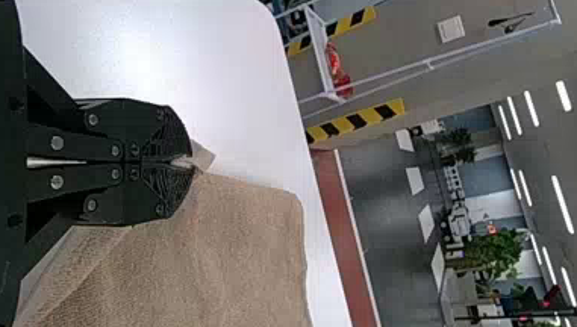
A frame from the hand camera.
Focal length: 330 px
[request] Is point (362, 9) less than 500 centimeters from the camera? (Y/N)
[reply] Y
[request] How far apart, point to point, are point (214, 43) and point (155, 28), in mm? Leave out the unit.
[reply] 91
